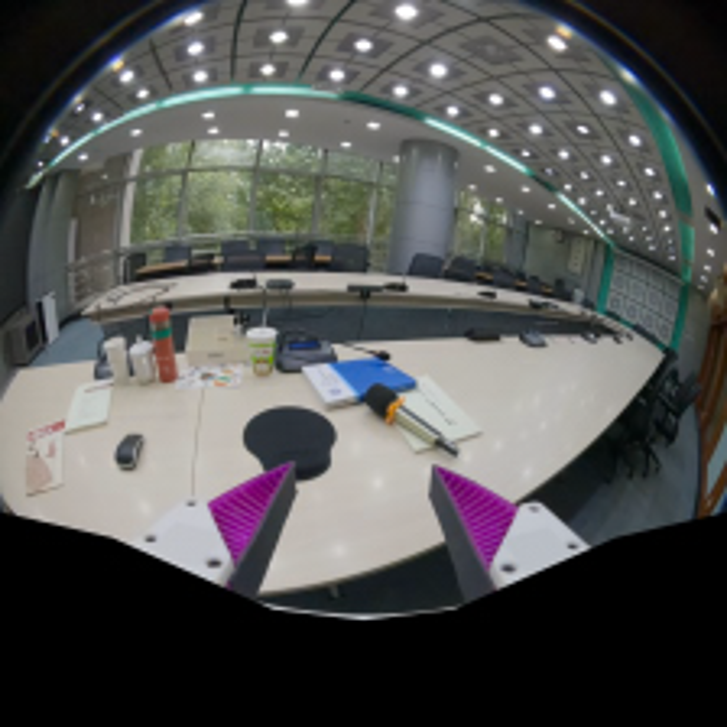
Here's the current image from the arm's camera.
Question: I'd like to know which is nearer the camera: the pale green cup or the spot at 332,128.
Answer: The pale green cup

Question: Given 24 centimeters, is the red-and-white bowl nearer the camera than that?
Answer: There isn't a red-and-white bowl in this view.

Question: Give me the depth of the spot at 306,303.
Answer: Roughly 200.7 centimeters

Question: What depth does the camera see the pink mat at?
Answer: There isn't a pink mat in this view.

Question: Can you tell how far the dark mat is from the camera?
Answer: Roughly 61.5 centimeters

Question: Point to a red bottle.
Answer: 163,345

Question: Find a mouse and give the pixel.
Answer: 131,452

